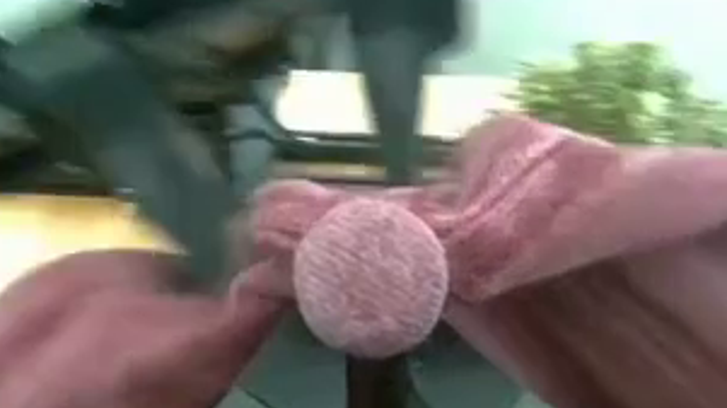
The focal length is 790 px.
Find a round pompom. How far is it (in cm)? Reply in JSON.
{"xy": [373, 278], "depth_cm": 8.7}
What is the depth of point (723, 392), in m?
0.116
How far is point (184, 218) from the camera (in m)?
0.188
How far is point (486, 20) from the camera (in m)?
2.387
